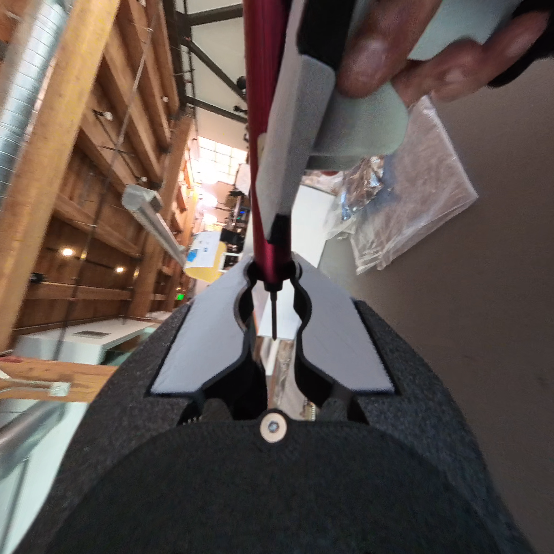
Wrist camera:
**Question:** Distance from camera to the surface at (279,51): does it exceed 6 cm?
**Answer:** Yes.

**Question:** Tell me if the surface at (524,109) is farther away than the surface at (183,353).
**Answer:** Yes.

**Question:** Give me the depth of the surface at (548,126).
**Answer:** 16.2 cm.

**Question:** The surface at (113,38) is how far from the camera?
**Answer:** 371.0 cm.

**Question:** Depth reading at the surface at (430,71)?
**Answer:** 11.0 cm.

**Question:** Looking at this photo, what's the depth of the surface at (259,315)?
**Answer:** 60.1 cm.

